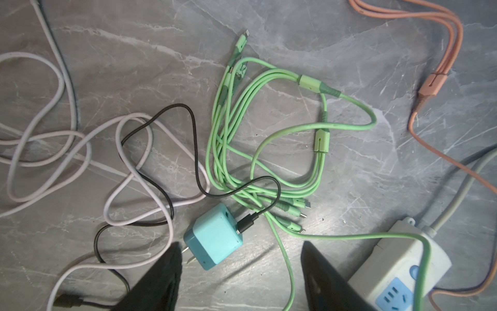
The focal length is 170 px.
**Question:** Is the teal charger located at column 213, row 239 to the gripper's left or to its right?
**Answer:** For the teal charger located at column 213, row 239, it's left.

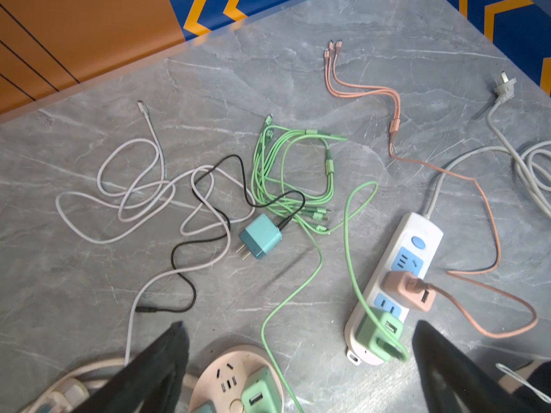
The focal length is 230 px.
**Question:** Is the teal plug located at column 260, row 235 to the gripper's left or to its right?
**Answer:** For the teal plug located at column 260, row 235, it's left.

